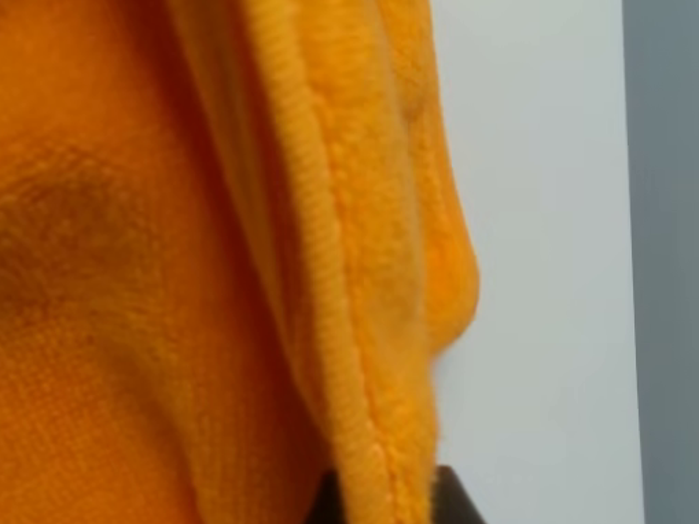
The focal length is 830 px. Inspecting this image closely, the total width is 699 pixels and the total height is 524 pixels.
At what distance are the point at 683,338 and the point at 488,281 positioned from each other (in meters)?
0.194

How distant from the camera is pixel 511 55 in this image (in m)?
0.213

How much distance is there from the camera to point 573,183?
0.245 meters

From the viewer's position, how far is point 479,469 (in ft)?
0.839

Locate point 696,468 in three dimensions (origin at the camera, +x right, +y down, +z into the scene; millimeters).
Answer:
(171, 102, 409)

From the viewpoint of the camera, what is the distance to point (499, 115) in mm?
216

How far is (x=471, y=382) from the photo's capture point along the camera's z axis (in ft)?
0.792

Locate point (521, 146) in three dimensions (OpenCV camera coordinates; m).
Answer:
(0.046, -0.031, 0.225)

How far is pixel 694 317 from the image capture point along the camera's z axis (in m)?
0.378

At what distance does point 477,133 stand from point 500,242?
0.111ft

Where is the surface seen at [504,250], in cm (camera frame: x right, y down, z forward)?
(4.3, -0.3, 23.3)

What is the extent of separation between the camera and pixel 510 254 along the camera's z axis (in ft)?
0.773

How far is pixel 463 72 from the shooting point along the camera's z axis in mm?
204

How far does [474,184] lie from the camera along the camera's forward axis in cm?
21.8
